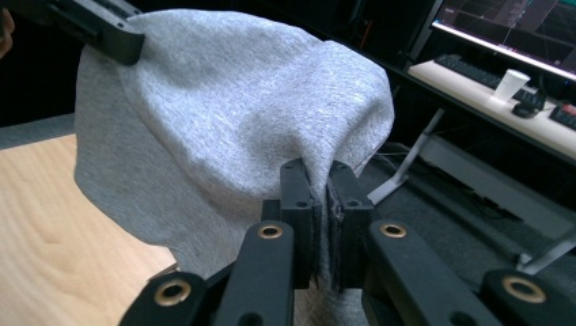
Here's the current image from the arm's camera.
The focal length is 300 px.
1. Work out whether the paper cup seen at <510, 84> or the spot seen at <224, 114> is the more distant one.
The paper cup.
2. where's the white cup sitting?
It's on the desk at the right, next to the keyboard and mouse.
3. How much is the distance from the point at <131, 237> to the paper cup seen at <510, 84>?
Approx. 1256mm.
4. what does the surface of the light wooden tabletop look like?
It has a pale tan finish with a faint wood grain.
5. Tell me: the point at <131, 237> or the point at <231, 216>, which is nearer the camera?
The point at <231, 216>.
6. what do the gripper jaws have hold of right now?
a piece of heathered grey cloth
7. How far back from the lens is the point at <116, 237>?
Approx. 408mm.
